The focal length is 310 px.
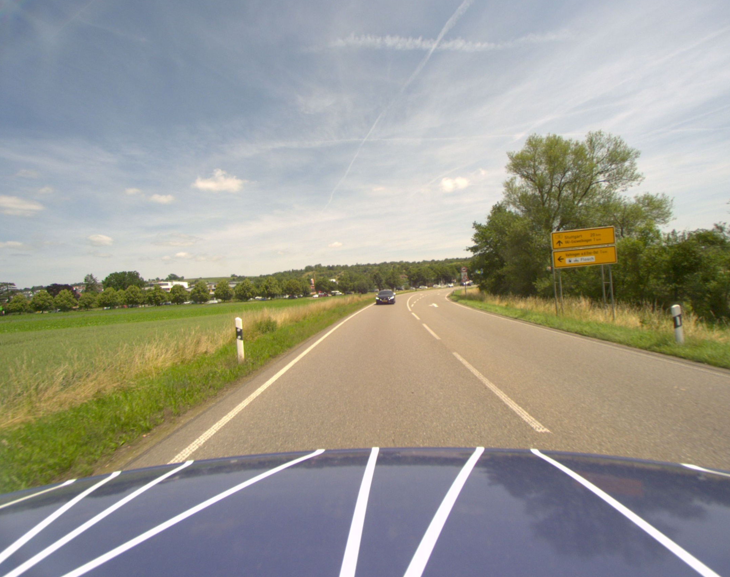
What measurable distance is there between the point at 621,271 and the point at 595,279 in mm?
1412

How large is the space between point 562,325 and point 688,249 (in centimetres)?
1041

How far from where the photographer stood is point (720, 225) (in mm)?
13595

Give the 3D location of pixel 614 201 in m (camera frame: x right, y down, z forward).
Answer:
(22.48, -7.81, 27.09)

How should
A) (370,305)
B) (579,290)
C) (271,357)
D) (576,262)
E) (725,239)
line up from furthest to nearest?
(370,305) > (579,290) > (725,239) > (576,262) > (271,357)

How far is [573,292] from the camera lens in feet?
74.7

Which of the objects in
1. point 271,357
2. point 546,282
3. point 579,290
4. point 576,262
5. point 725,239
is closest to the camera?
point 271,357

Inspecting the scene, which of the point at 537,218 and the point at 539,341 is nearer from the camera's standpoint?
the point at 539,341

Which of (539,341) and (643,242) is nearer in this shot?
(539,341)

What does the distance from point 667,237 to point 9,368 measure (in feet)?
89.5

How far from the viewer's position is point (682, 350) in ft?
20.2

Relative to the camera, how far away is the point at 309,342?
406 inches

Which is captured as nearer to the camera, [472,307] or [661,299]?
[661,299]

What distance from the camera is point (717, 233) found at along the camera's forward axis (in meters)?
13.8

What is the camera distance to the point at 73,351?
11.0 metres

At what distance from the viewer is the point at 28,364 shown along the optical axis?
9070mm

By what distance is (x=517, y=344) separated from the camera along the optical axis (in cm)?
857

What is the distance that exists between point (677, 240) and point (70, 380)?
23.9m

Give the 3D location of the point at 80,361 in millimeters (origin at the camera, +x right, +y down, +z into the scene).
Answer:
(-7909, 2037, 8920)

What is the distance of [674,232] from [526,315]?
9.44 metres

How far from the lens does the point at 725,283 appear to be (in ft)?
42.7

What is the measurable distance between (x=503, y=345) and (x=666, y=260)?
14.9 metres

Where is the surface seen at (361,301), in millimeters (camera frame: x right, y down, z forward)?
(-247, 1524, 36004)
